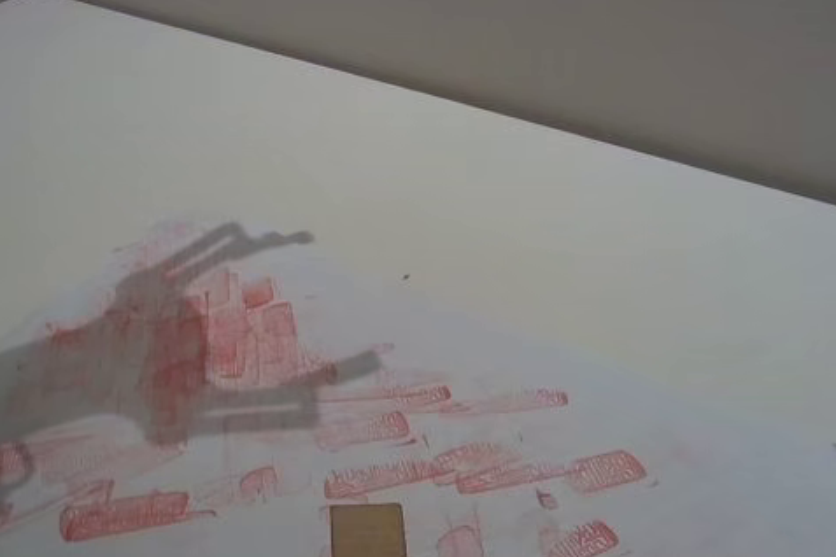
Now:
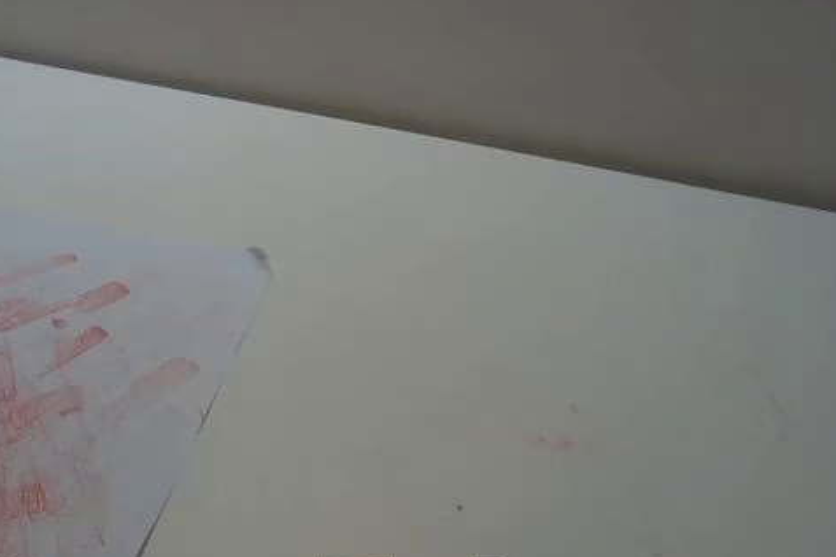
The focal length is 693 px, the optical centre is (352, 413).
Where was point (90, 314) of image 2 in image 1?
[590, 497]
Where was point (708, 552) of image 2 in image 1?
out of view
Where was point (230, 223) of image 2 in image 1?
[793, 389]
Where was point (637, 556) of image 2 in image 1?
out of view
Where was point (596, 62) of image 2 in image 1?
out of view
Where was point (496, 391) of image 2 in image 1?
out of view
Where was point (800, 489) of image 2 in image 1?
out of view
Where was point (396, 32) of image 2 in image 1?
out of view
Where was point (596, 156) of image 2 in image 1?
out of view
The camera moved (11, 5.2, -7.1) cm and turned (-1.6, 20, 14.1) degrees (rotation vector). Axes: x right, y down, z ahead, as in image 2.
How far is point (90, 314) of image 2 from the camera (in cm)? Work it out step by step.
Match in image 1: (590, 497)
Lens distortion: small
With the camera's turn undone = (590, 497) rotated by (1.6, -20, -14.1) degrees = (351, 445)
Parallax in x = 351 − 90 = 261 px
Pixels from centre = 351 − 352 = -1 px
Depth = (focal length × move right − pixels from centre × move ahead) / parallax = (693 × 11 − (-1) × (-7.1)) / 261 = (7623 − 7.1) / 261 = 7615.9 / 261 = 29.2 cm
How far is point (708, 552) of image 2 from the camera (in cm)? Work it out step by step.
Match in image 1: out of view, so can't triangulate
Depth by eye ≈ 22.3 cm
